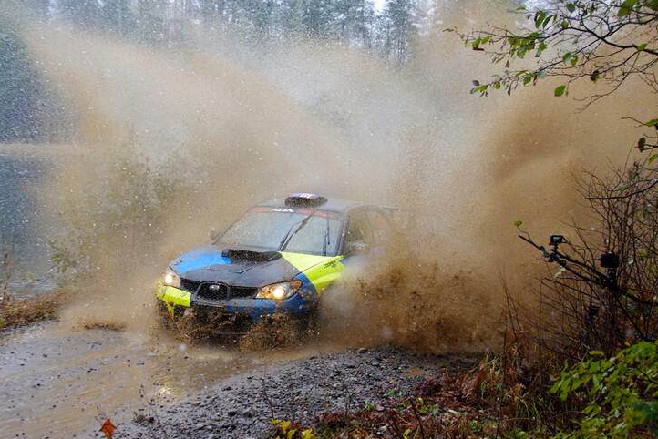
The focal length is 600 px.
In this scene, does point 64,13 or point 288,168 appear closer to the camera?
point 288,168

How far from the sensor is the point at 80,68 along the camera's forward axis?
59.1 feet

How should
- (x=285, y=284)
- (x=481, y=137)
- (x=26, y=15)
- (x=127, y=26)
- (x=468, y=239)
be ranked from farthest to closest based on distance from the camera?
(x=26, y=15)
(x=127, y=26)
(x=481, y=137)
(x=468, y=239)
(x=285, y=284)

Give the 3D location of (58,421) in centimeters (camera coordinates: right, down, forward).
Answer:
(-243, 181, 539)

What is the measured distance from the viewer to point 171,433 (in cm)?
493

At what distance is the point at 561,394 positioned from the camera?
110 inches

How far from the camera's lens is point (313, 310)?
717 cm

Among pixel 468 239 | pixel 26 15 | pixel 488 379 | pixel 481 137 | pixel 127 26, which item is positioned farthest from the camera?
pixel 26 15

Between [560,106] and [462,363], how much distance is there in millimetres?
5582

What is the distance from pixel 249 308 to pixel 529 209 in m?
4.64

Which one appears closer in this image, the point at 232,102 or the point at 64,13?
the point at 232,102

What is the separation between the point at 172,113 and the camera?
16.2m

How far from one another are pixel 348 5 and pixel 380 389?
79.5 feet

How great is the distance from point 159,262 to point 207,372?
5485 mm

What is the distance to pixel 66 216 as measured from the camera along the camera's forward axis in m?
12.3

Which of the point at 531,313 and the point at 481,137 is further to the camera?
the point at 481,137

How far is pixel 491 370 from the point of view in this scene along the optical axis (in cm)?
526

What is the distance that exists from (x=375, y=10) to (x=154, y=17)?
1370cm

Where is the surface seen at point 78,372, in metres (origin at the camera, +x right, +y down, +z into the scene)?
(-2.79, 1.70, 6.70)

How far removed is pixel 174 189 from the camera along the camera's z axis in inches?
498

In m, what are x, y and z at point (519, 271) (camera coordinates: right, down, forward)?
(2.47, 0.68, 7.73)

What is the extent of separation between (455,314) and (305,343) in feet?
5.97

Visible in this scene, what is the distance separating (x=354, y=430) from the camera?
4485 millimetres
